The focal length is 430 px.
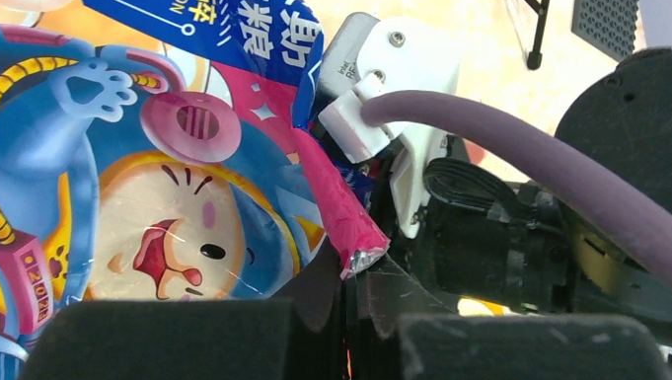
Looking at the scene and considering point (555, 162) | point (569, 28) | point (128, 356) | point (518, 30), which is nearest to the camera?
point (128, 356)

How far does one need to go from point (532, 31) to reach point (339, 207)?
52.1 cm

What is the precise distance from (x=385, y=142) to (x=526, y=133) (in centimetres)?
5.3

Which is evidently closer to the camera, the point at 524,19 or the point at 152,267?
the point at 152,267

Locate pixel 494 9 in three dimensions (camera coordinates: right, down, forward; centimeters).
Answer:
(19.0, -21.6, 49.2)

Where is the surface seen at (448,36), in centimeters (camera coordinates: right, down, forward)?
(12.4, -17.0, 45.9)

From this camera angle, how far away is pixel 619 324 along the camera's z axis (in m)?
0.033

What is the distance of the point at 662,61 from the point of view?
0.101 metres

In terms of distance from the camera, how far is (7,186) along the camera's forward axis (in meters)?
0.151

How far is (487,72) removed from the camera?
0.485 meters

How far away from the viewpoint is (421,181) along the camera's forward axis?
16.7cm

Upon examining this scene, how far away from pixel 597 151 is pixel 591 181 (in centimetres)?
4.2

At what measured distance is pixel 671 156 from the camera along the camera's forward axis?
9.6cm

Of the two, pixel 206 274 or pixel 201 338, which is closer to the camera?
pixel 201 338

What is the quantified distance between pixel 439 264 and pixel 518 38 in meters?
0.427

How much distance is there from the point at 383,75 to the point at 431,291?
10.3 centimetres

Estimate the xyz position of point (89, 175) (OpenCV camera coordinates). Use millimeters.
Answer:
(-91, -6, 161)

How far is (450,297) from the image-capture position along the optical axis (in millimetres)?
199

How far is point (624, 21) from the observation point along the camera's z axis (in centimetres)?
59.6

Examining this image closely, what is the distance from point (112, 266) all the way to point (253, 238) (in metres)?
0.055

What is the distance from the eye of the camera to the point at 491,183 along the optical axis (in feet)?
0.597

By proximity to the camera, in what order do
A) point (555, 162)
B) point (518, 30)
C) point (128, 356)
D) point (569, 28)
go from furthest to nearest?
point (569, 28)
point (518, 30)
point (555, 162)
point (128, 356)

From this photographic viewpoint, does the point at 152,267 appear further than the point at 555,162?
Yes
